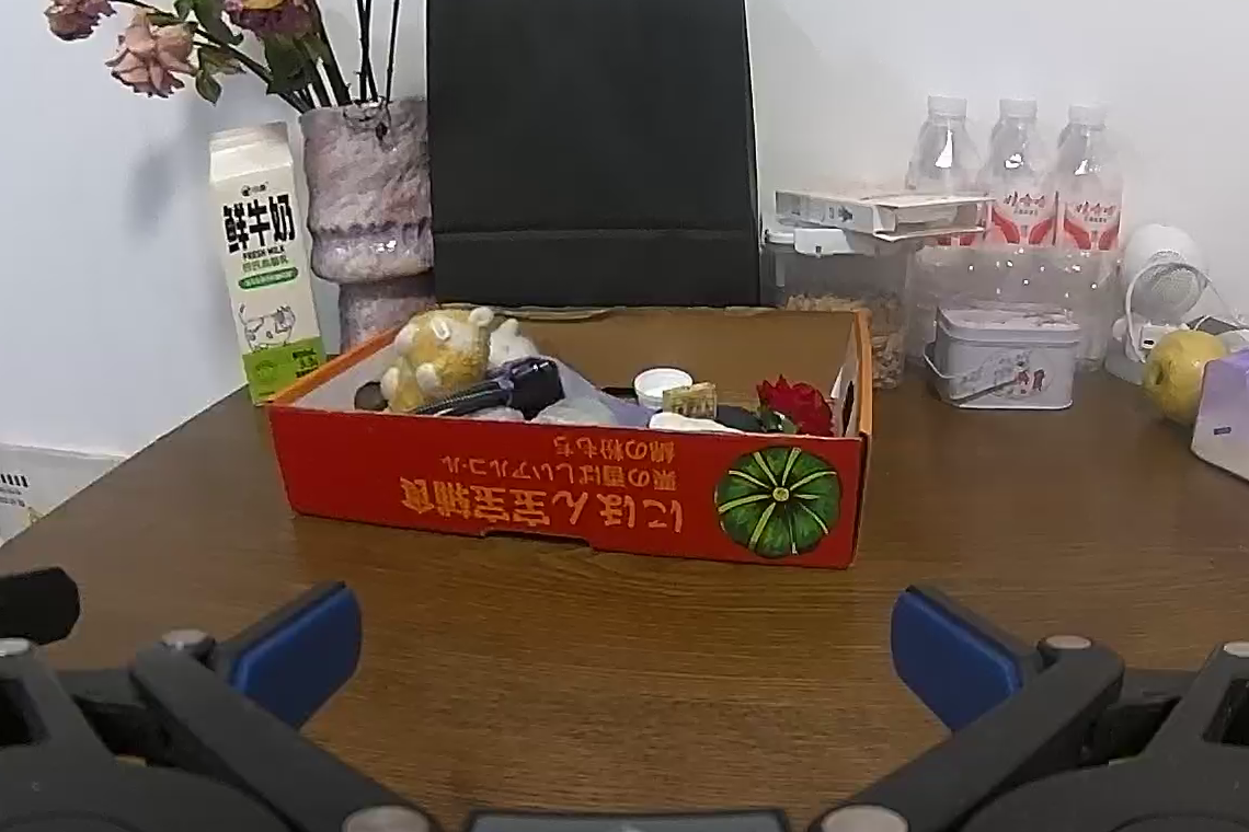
<question>If a robot that mixes up left and right were told to grab the one on the left in this view, which of the yellow fruit located at [1177, 361] or the toy located at [440, 346] would it grab?</question>
<answer>The yellow fruit.</answer>
<question>Starting at the toy located at [440, 346] in the picture, which horizontal direction leads toward the yellow fruit located at [1177, 361], left or right?</question>
<answer>Right.</answer>
